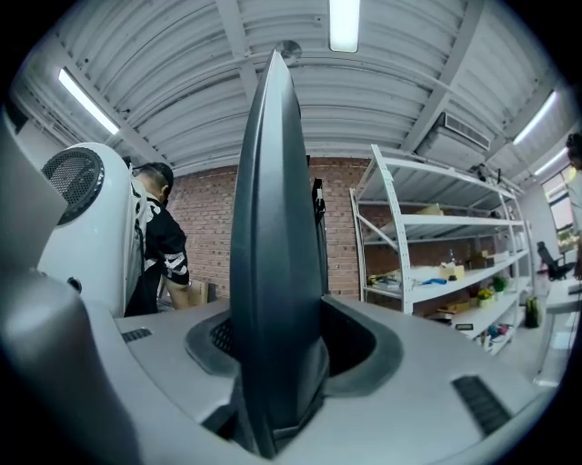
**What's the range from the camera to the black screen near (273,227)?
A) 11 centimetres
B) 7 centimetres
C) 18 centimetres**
B) 7 centimetres

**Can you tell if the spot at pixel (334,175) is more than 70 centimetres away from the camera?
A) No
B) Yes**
B) Yes

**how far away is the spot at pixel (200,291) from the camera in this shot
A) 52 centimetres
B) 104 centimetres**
B) 104 centimetres

